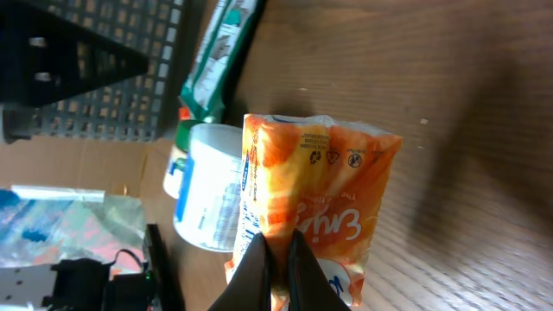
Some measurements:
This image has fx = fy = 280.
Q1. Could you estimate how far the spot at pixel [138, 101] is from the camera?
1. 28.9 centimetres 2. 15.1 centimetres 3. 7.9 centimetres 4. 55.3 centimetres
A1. 4. 55.3 centimetres

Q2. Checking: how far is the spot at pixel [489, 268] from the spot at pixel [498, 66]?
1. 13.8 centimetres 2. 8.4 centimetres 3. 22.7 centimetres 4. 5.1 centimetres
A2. 2. 8.4 centimetres

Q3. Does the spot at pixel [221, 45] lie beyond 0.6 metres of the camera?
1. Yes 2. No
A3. 2. No

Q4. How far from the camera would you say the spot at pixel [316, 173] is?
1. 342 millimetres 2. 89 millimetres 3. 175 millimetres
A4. 2. 89 millimetres

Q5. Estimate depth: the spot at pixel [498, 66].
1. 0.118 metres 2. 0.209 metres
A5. 1. 0.118 metres

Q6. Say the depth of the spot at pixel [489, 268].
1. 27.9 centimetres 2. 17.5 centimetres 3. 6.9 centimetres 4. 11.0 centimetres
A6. 4. 11.0 centimetres

